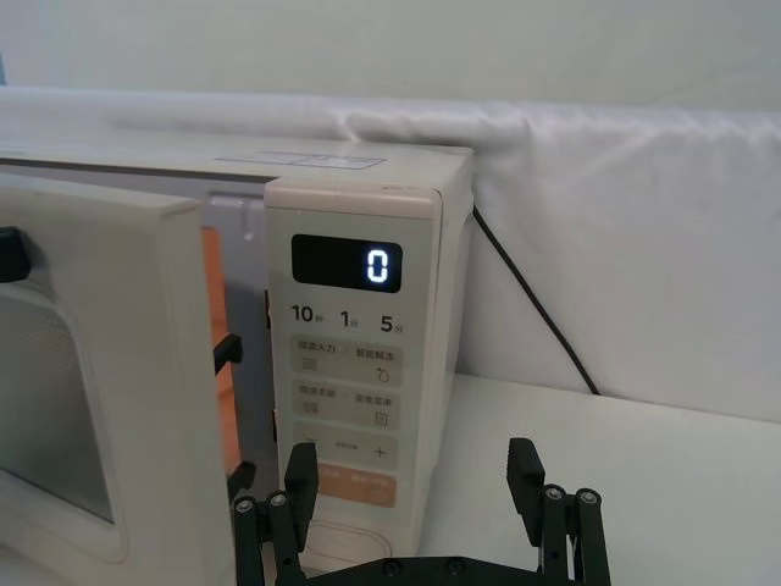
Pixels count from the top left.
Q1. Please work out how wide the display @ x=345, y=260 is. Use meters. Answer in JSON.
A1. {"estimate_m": 0.023}

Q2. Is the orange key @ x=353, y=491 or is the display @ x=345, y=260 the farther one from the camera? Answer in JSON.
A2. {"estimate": "orange key"}

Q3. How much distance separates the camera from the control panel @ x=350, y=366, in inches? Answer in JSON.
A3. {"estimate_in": 9.4}

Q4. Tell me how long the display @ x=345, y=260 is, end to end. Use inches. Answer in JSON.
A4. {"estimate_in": 2.0}

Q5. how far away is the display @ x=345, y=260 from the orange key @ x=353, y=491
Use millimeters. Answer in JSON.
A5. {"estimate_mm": 134}

